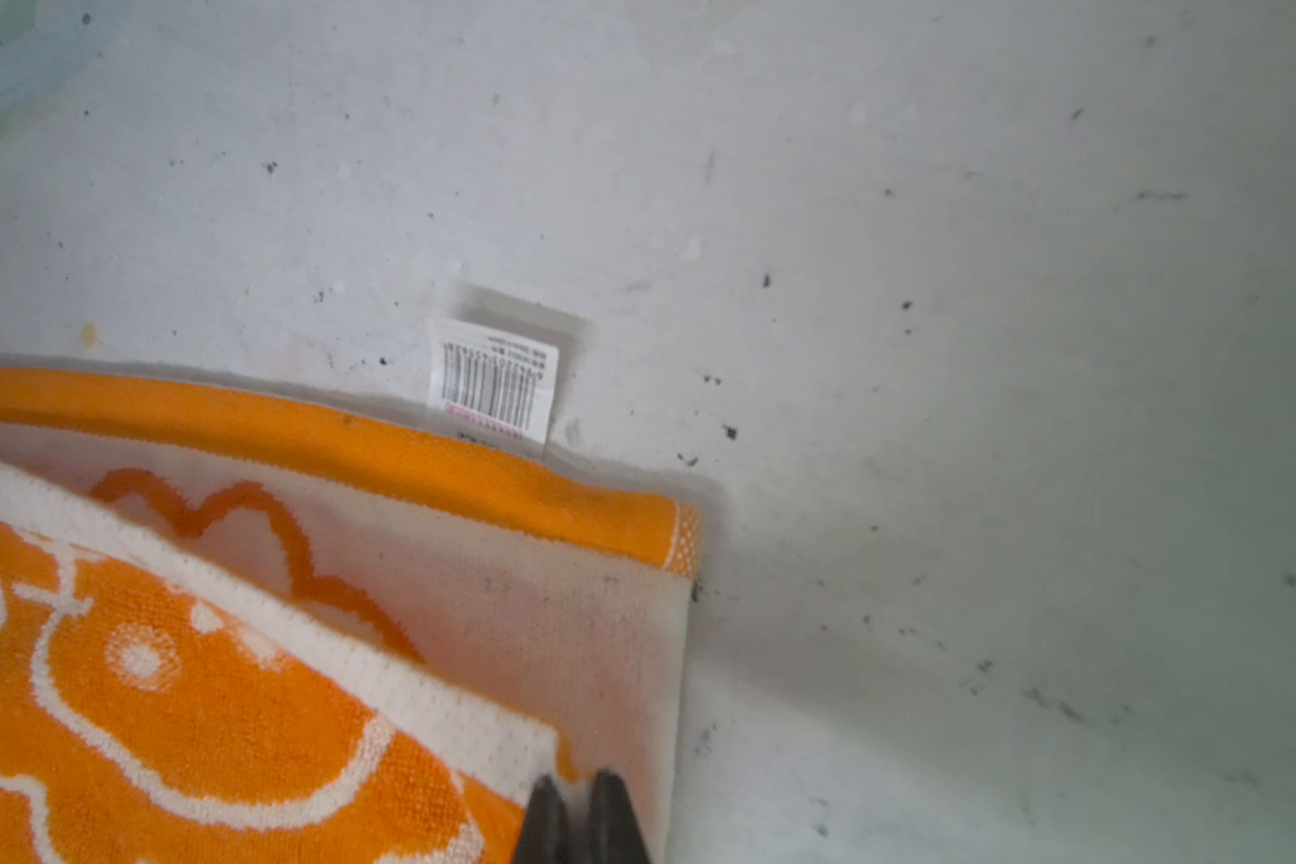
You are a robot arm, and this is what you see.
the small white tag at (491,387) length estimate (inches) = 1.2
